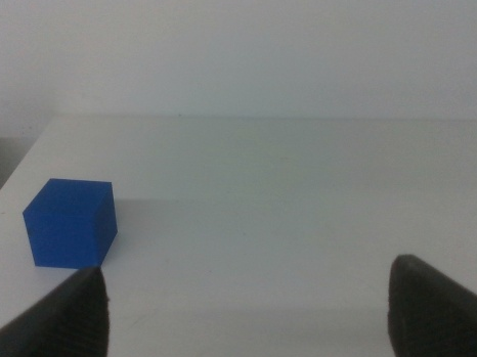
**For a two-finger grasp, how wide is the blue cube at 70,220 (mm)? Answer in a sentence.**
The real-world width of the blue cube at 70,220 is close to 69 millimetres.

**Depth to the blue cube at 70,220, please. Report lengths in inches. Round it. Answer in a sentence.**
In camera coordinates, the blue cube at 70,220 has a depth of 13 inches.

